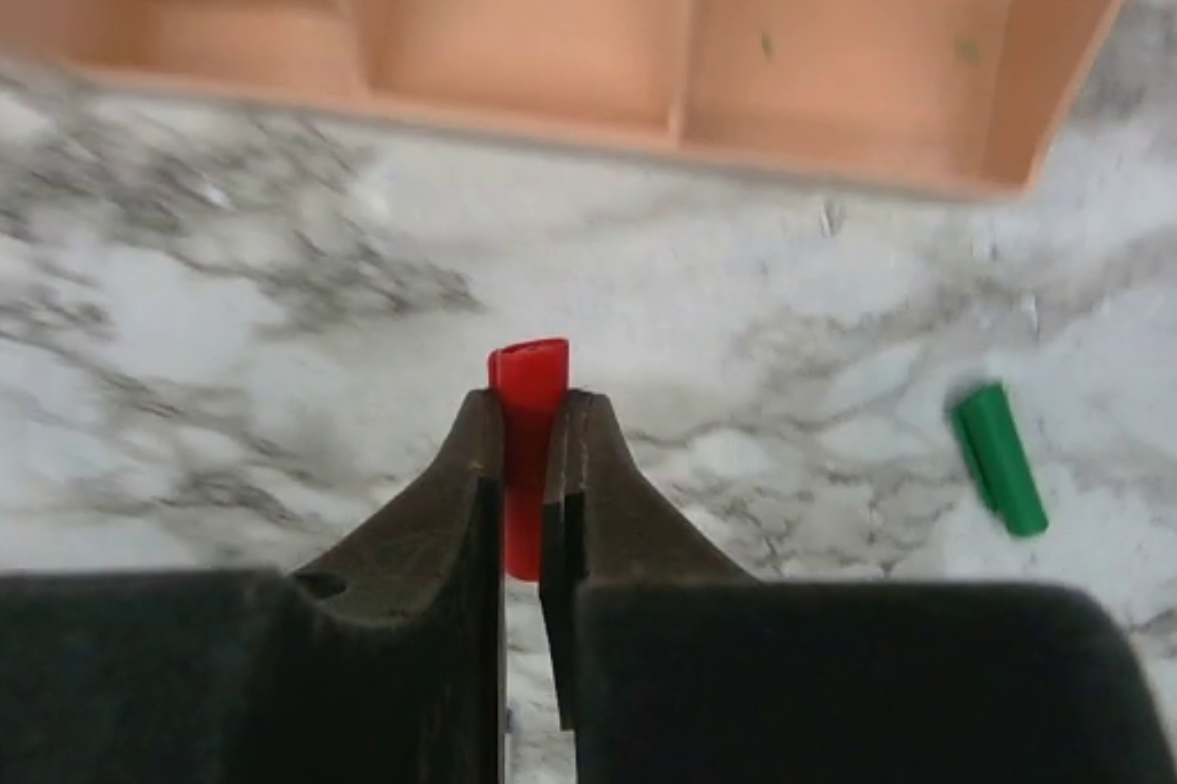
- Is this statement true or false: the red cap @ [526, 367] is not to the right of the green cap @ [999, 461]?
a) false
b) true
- b) true
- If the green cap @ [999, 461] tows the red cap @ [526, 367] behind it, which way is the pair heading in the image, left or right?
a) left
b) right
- b) right
